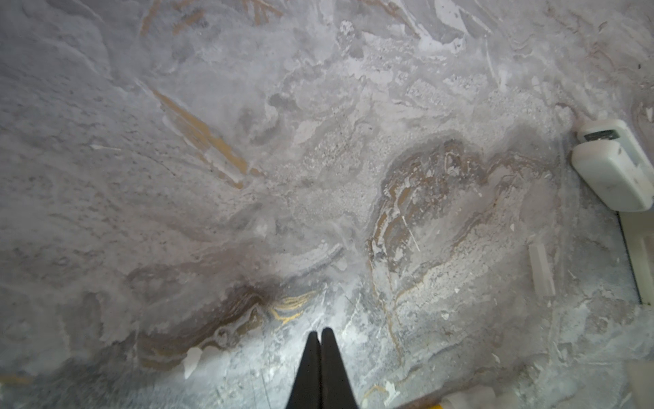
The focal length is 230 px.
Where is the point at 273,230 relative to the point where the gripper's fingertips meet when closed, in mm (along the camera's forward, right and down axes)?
(21, -25, -40)

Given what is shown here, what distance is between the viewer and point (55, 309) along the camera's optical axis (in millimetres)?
87

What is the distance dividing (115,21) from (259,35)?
58 mm

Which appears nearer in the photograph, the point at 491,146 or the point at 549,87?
the point at 491,146

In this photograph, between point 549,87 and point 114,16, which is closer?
point 114,16

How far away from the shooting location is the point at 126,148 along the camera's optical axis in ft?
0.31

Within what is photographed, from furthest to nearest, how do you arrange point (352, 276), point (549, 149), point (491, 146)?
1. point (549, 149)
2. point (491, 146)
3. point (352, 276)

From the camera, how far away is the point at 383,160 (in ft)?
0.46

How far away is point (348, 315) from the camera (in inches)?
5.21

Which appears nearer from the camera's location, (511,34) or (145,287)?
(145,287)

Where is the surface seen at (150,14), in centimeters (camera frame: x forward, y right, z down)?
(9.8, -7.3, -7.8)

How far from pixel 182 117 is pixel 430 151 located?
146mm

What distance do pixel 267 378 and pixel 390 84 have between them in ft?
0.56

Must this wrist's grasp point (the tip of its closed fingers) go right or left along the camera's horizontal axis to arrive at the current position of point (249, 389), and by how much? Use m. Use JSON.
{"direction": "left", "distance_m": 0.035}

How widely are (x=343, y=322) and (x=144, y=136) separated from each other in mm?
130

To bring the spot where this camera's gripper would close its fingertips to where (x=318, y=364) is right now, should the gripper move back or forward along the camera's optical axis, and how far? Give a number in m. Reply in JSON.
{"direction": "back", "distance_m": 0.021}

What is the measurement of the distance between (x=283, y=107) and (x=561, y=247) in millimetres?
275

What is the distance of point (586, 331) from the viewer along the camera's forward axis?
9.06 inches

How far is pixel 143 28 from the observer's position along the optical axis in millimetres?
97

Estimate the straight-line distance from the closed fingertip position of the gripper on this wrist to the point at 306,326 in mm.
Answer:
30

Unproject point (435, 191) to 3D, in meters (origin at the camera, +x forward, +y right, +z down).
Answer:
(0.157, 0.078, -0.011)

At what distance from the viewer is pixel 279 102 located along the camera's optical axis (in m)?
0.12

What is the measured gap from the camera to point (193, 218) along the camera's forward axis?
0.10 metres

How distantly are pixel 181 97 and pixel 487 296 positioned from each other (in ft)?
0.76

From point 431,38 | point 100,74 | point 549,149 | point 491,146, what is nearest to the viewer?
point 100,74

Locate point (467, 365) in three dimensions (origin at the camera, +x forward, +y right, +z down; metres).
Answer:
(0.168, 0.107, 0.107)

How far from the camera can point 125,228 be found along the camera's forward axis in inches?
3.73
